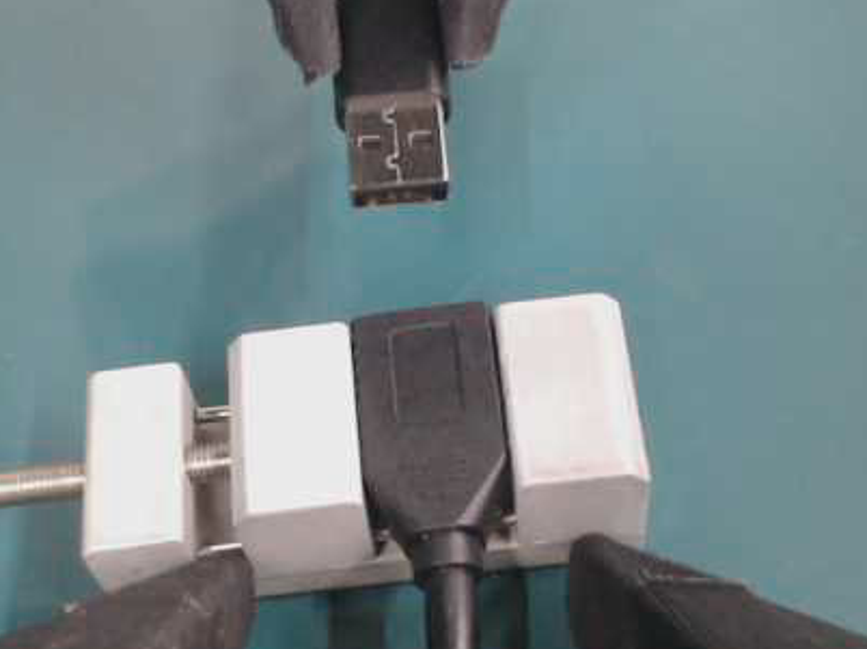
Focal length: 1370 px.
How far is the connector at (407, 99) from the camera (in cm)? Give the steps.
True span ~ 1.1 cm
Endpoints: (337, 99), (447, 99)
Span in pixels = 447 - 337 = 110 px
Distance from the camera = focal length * true span / span in pixels = 1370 * 1.1 / 110 = 13.7 cm
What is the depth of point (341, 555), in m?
0.156
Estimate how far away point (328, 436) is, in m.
0.153
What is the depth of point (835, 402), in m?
0.156
